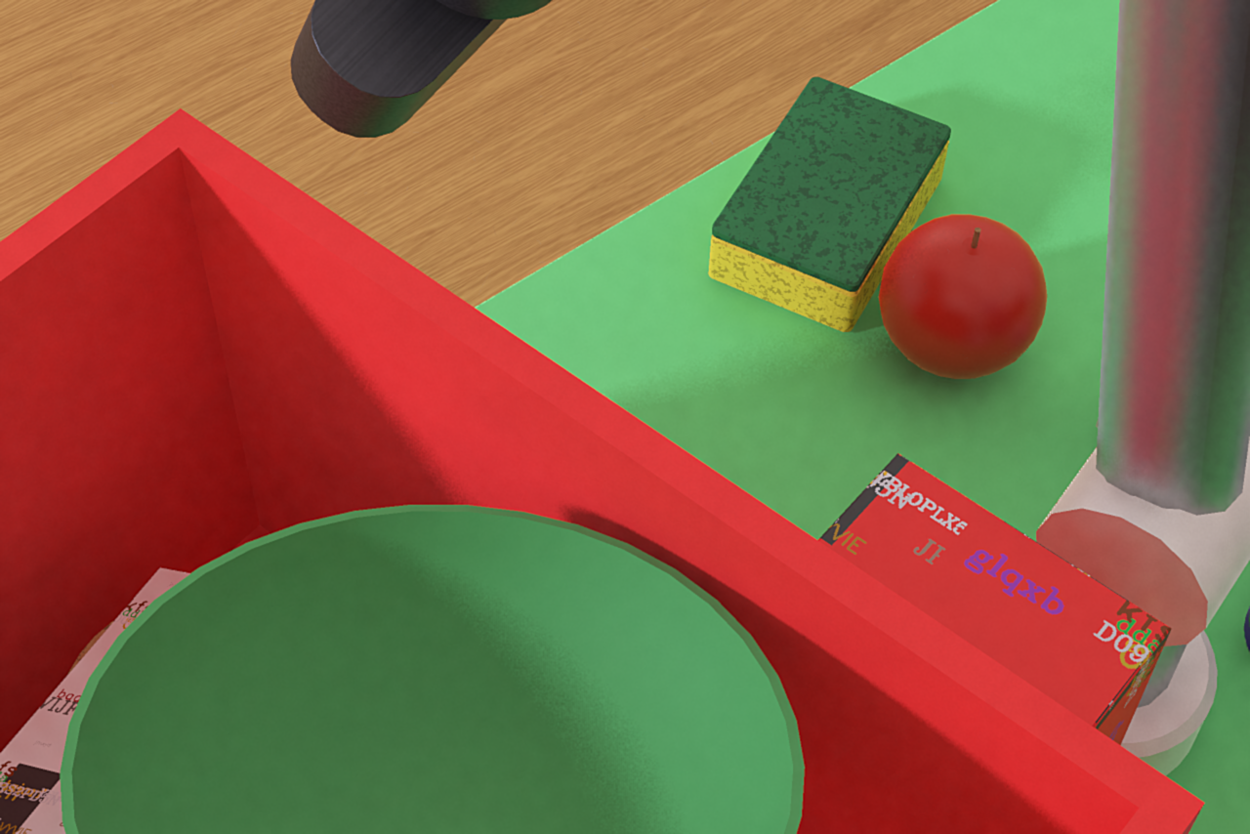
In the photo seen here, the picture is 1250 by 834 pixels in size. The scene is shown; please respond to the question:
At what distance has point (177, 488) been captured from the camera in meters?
0.79

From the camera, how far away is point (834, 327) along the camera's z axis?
3.017 ft

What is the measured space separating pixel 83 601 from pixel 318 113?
0.683 ft

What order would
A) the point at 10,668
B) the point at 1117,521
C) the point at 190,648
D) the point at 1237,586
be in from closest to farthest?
the point at 190,648
the point at 1117,521
the point at 10,668
the point at 1237,586

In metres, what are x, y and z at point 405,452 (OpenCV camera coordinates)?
(-0.073, 0.012, 0.713)

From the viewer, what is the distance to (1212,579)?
2.219 ft

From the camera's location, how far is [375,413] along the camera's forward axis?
709 millimetres

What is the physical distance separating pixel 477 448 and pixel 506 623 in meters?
0.06

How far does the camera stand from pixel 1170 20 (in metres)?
0.54

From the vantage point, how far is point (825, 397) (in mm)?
900

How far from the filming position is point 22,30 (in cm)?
190.0

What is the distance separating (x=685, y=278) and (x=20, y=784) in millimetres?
388

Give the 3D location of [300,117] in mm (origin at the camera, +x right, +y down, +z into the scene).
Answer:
(-280, -258, 1843)

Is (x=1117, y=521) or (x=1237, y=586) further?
(x=1237, y=586)

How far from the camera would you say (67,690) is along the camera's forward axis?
69.7 centimetres

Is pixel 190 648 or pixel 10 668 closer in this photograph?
pixel 190 648

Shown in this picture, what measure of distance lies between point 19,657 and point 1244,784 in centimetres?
45.2

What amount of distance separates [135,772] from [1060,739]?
248 mm

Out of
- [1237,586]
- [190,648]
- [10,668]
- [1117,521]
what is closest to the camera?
[190,648]

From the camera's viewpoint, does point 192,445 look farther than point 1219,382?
Yes

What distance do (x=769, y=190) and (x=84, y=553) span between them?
33.5 centimetres

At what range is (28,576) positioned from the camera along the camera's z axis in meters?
0.74

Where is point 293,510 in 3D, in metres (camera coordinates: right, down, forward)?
(-0.127, 0.036, 0.818)
